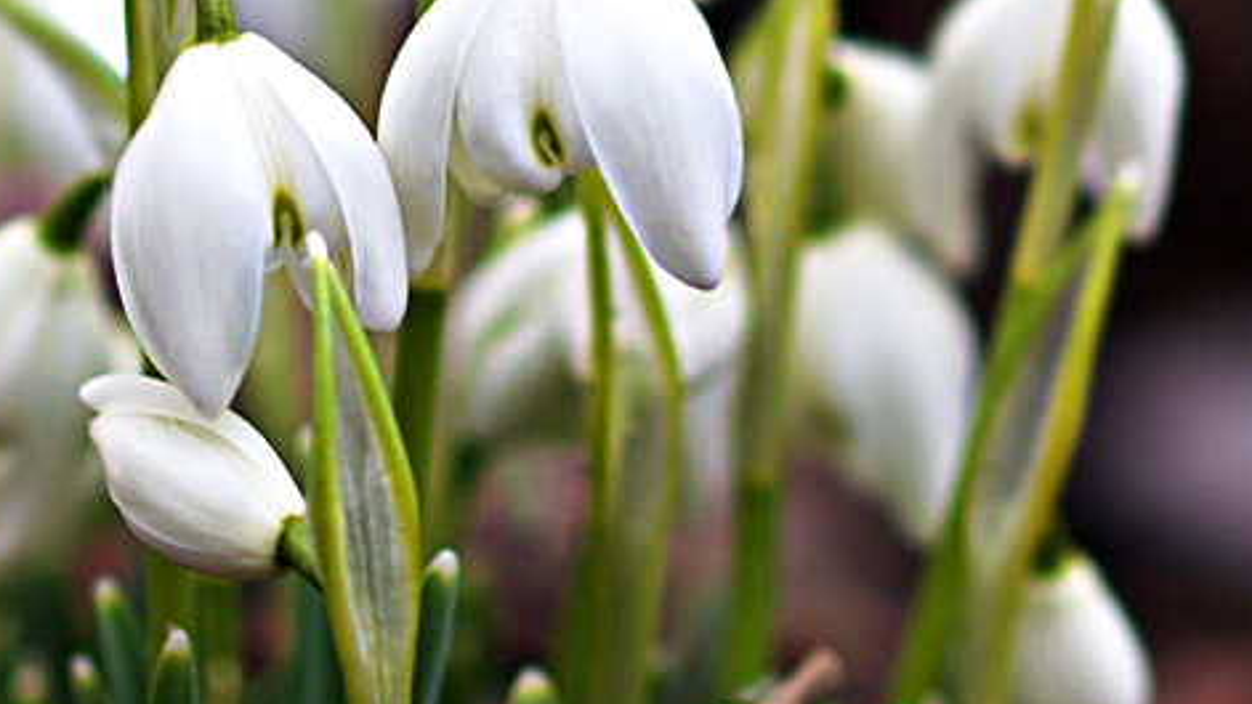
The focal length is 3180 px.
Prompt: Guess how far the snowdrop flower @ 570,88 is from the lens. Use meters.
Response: Roughly 0.199 meters from the viewpoint.

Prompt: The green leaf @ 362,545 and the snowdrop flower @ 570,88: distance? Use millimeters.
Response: They're about 33 millimeters apart.

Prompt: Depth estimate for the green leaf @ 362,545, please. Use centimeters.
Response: 20.8 centimeters.

